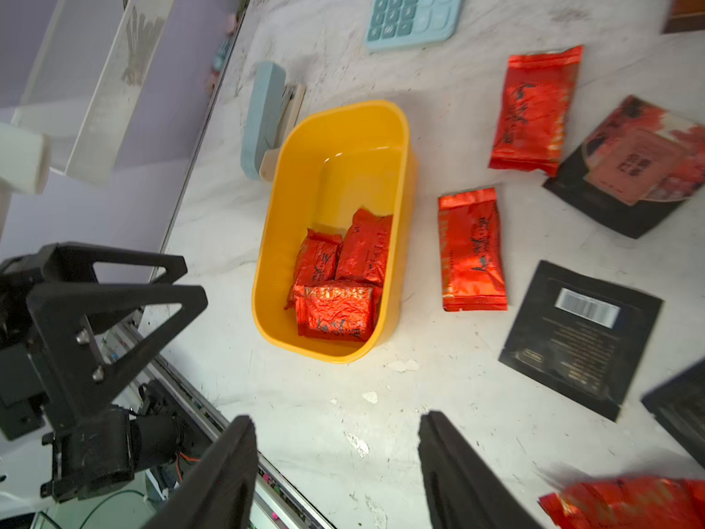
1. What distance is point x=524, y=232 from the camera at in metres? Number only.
0.281
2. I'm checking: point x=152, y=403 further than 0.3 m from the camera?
yep
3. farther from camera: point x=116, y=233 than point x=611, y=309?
yep
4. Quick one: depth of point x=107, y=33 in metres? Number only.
0.443
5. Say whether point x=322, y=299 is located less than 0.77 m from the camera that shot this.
yep
